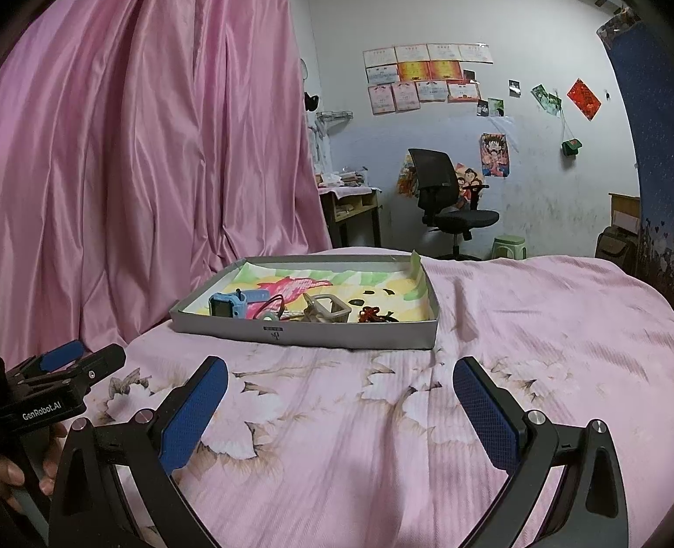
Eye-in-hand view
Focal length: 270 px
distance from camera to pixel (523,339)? around 0.251 metres
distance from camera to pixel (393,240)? around 2.258 metres
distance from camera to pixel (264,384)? around 0.216 metres
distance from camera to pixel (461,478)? around 0.113 metres
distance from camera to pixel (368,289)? around 0.428 metres
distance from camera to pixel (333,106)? around 2.067 metres
